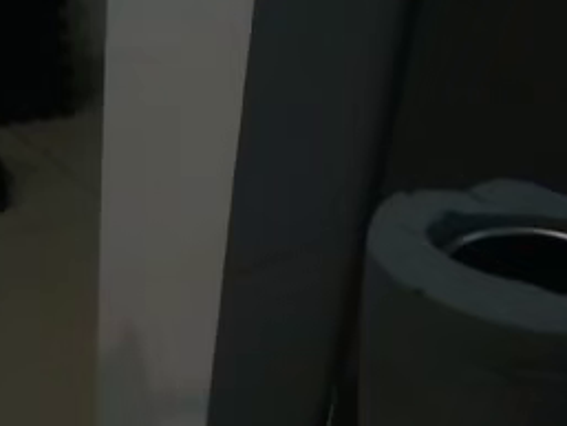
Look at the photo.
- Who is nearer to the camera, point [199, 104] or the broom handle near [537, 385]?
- Looks like the broom handle near [537, 385].
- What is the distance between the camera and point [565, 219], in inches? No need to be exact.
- 3 inches from the camera.
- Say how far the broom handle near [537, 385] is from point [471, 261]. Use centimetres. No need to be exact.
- Somewhere around 1 centimetre.
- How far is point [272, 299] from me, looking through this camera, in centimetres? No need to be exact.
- About 60 centimetres.
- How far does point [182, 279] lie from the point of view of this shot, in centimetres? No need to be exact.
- 58 centimetres or so.
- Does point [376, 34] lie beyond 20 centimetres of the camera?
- Yep.
